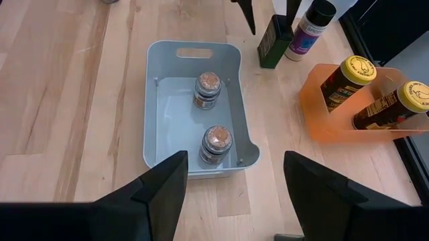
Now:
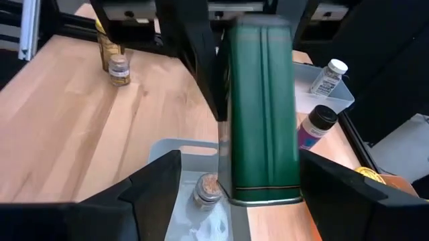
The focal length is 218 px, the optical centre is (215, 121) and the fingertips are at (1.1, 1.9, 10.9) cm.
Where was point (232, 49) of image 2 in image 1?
out of view
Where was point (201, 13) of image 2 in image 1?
out of view
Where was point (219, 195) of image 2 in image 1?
[219, 88]
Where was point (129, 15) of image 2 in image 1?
out of view
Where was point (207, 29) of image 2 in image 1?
out of view
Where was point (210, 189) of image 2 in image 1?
[208, 84]
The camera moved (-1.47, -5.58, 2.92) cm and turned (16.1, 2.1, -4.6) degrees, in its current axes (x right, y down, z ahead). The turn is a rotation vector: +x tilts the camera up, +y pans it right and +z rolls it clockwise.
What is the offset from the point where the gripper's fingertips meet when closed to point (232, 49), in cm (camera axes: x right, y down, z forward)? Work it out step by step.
Match in image 1: out of view, so can't triangulate
Depth ≈ 9.4 cm
Right of the camera = (x - centre x) · depth / focal length = (232 - 215) · 9.4 / 218 = 0.7 cm
Down from the camera = (y - centre y) · depth / focal length = (49 - 121) · 9.4 / 218 = -3.1 cm
From the fingertips = (right, down, depth) - fingertips = (0.7, -3.1, 9.4) - (1.1, 1.9, 10.9) = (-0.4, -5.0, -1.5) cm
Between the fingers? no
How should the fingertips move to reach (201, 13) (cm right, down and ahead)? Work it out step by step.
Match in image 1: out of view, so can't triangulate
Depth ≈ 12.3 cm
Right of the camera = (x - centre x) · depth / focal length = (201 - 215) · 12.3 / 218 = -0.8 cm
Down from the camera = (y - centre y) · depth / focal length = (13 - 121) · 12.3 / 218 = -6.1 cm
From the fingertips = (right, down, depth) - fingertips = (-0.8, -6.1, 12.3) - (1.1, 1.9, 10.9) = (-1.9, -8.0, 1.4) cm
Between the fingers? no
